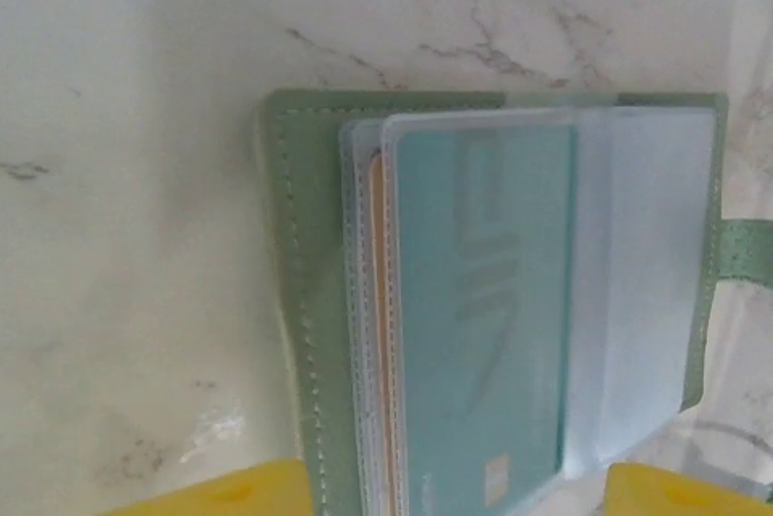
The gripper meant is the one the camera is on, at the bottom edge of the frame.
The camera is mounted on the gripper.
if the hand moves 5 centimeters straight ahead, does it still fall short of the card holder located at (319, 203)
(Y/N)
N
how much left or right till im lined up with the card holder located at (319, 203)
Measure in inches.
left: 0.9 inches
